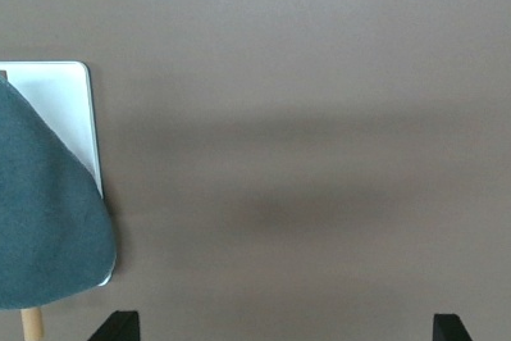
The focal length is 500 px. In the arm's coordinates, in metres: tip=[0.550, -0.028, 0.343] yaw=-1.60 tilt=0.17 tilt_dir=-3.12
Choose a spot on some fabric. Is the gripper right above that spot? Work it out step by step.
Fabric: at (16, 231)
Where the gripper would land: (306, 108)
Gap right in the image ≈ -0.242 m
Gap up in the image ≈ -0.075 m
Image right, in the arm's axes = (cos(yaw), sin(yaw)) = (cos(-1.60), sin(-1.60)) = (-0.029, -1.000)
Image up, in the arm's axes = (-sin(yaw), cos(yaw)) = (1.000, -0.029)
Move = gap right × image right + gap up × image up = -0.242 × (-0.029, -1.000) + (-0.075) × (1.000, -0.029) = (-0.068, 0.244) m
New position = tip + move = (0.550, -0.028) + (-0.068, 0.244) = (0.482, 0.216) m
Distance to move = √((-0.068)² + 0.244²) = 0.253 m
Lined up (within 0.02 m)? 0.253 ≥ 0.02, so no
